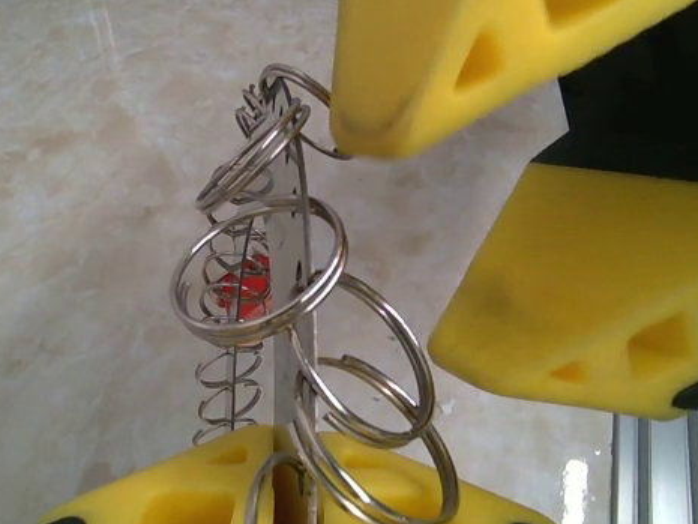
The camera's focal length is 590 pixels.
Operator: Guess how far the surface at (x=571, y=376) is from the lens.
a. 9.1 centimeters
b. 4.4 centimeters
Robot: a
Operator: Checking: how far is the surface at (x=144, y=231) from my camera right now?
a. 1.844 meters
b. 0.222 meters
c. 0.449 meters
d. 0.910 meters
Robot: c
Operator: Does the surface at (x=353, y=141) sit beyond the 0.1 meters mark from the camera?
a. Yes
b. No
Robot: b
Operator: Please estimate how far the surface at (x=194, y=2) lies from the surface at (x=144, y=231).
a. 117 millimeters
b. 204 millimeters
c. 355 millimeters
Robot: c
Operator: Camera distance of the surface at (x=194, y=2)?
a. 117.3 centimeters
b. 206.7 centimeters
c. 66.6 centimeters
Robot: c
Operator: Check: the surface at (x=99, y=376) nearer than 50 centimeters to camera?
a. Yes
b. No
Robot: a
